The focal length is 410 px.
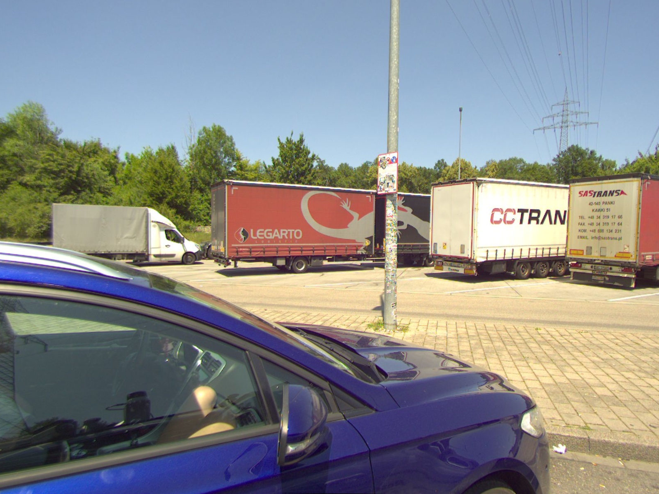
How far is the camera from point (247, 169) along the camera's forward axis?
4341 cm

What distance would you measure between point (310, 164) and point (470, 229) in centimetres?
3356

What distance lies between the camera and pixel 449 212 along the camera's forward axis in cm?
1671

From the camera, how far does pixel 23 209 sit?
28.7m

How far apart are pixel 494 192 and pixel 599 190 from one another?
12.2 feet

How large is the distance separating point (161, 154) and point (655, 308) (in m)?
38.2

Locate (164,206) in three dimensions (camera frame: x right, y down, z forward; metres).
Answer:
(-13.41, -3.20, 33.20)

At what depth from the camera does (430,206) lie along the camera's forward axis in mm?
17640

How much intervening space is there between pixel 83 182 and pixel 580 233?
39843 mm

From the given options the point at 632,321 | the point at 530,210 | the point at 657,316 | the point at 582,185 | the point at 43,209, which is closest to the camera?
the point at 632,321

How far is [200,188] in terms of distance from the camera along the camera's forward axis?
4156 centimetres

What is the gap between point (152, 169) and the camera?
37.7 m

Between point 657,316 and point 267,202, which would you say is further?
point 267,202

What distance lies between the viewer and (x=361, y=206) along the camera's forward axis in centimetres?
2071

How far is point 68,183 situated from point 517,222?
1474 inches

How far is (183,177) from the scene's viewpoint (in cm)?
4302

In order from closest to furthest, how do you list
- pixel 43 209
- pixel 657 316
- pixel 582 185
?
1. pixel 657 316
2. pixel 582 185
3. pixel 43 209

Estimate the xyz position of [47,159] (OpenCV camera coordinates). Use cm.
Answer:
(-2479, -743, 3628)

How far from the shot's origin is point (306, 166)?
45186mm

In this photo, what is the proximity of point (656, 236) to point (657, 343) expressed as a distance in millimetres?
11898

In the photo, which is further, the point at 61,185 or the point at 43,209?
the point at 61,185

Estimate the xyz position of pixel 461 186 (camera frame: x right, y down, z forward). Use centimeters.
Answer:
(526, -231, 1607)

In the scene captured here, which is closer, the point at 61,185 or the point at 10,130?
the point at 61,185
